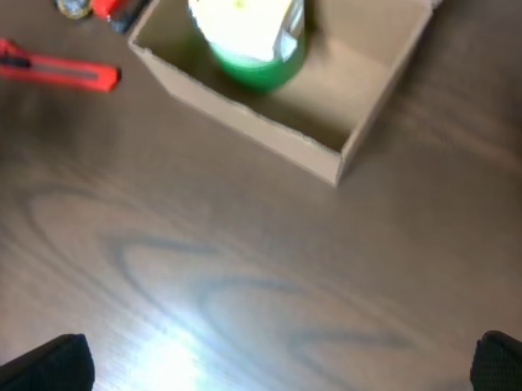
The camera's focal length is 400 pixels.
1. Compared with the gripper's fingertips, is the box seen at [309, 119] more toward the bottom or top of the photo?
Top.
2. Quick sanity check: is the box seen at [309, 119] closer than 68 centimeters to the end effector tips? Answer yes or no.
Yes.
